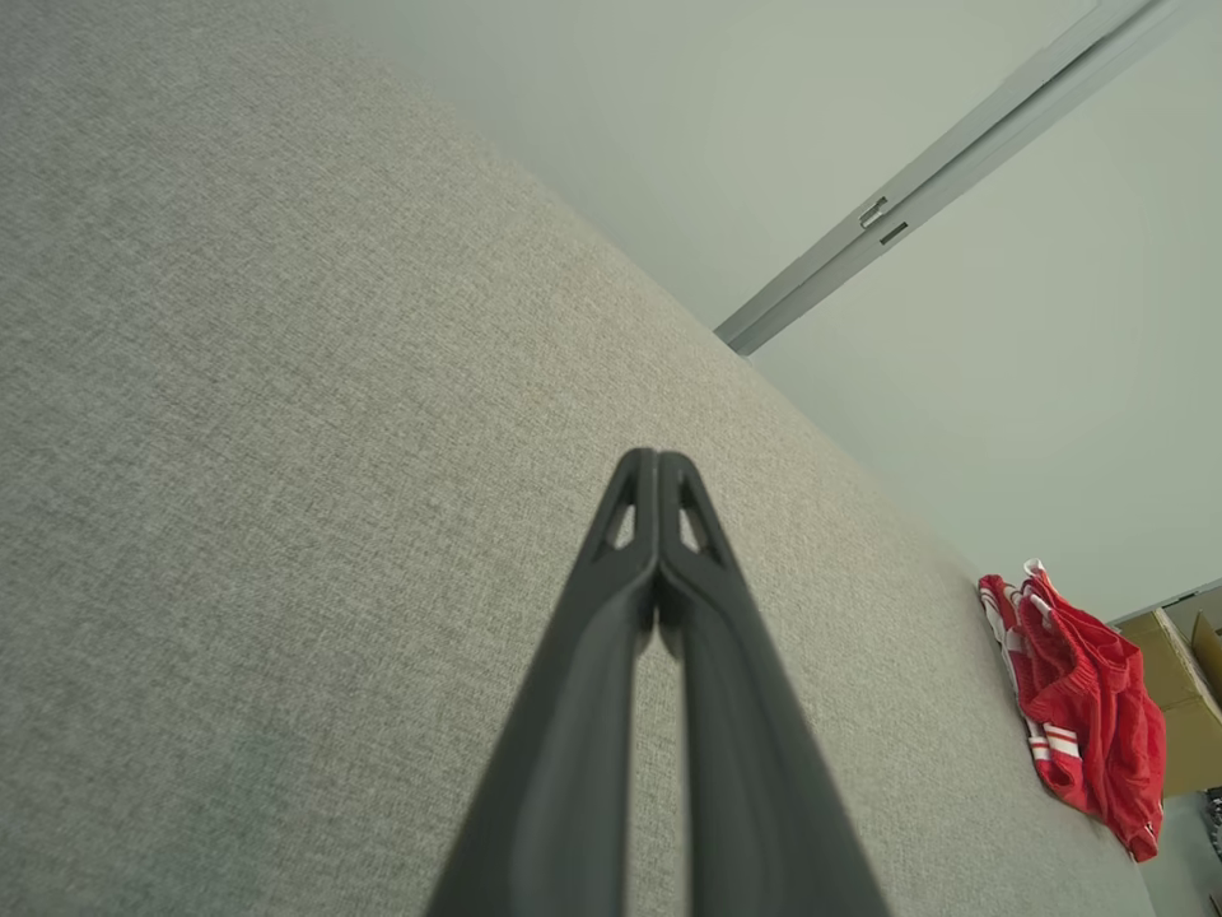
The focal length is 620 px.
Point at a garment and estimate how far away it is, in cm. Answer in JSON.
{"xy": [1081, 712], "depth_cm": 45.2}
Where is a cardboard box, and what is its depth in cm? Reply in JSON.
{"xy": [1203, 699], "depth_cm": 101.6}
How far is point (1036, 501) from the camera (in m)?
1.02
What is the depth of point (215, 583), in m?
0.16
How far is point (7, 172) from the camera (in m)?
0.17
